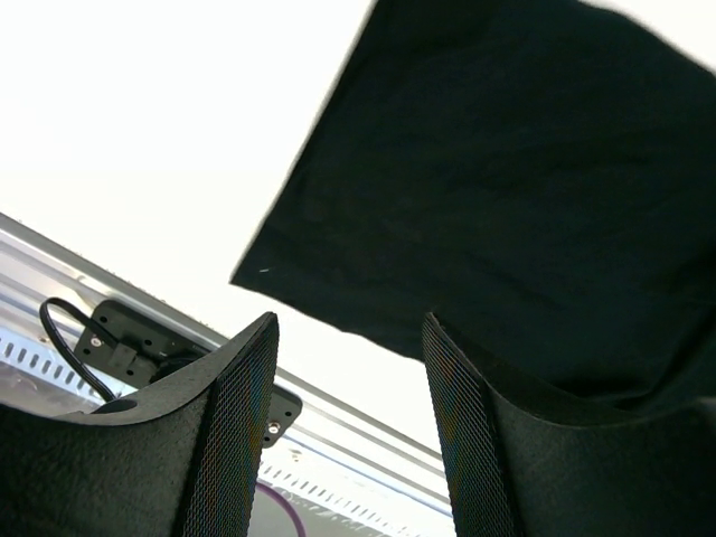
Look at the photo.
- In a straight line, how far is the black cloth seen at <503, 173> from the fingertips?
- 21.0 centimetres.
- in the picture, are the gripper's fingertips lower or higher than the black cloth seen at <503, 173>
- Lower.
